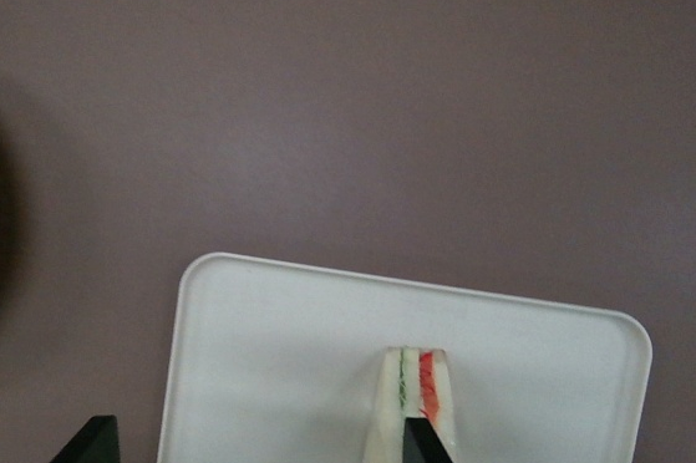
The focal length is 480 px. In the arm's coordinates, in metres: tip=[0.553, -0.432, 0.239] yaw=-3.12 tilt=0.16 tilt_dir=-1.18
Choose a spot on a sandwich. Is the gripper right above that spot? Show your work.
Sandwich: pixel (389, 432)
Going straight down, the gripper lands at: (301, 327)
Offset right in the picture ≈ 0.068 m
Offset up in the picture ≈ -0.081 m
Picture right, in the arm's axes = (cos(yaw), sin(yaw)) = (cos(-3.12), sin(-3.12)) = (-1.000, -0.022)
Picture up, in the arm's axes = (-sin(yaw), cos(yaw)) = (0.022, -1.000)
Move = offset right · picture right + offset up · picture up = 0.068 · (-1.000, -0.022) + (-0.081) · (0.022, -1.000) = (-0.070, 0.080) m
New position = tip + move = (0.553, -0.432) + (-0.070, 0.080) = (0.483, -0.352) m
Distance to move = √((-0.070)² + 0.080²) = 0.106 m
Lined up (within 0.02 m)? 0.106 ≥ 0.02, so no
